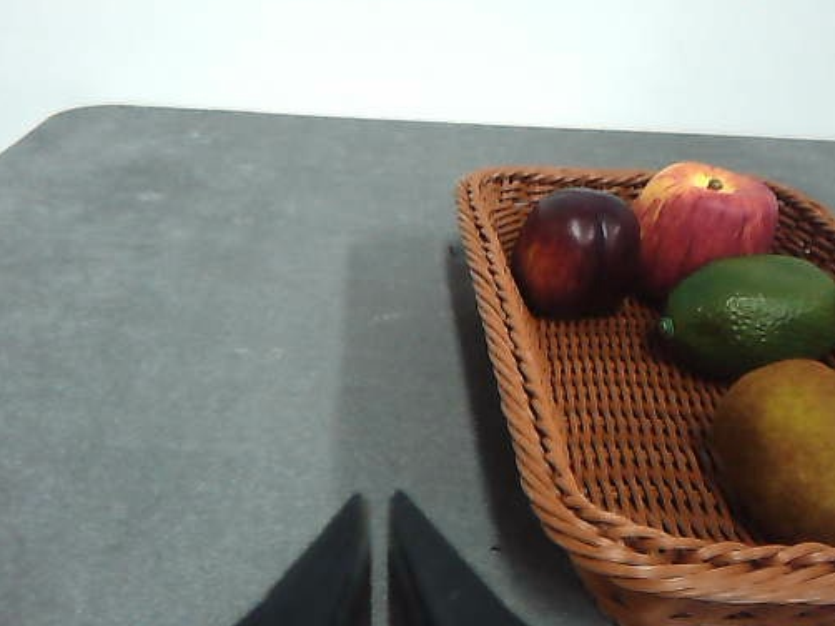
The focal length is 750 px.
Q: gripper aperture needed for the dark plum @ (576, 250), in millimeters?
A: Roughly 63 mm.
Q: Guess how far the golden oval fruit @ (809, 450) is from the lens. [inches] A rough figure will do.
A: Roughly 10 in.
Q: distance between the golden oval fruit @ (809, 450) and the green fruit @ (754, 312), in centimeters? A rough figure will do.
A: Roughly 9 cm.
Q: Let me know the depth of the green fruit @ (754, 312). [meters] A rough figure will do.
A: Roughly 0.33 m.
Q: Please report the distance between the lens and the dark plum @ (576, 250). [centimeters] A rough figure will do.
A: Roughly 37 cm.
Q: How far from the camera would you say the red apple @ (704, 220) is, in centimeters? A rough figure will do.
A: Roughly 37 cm.
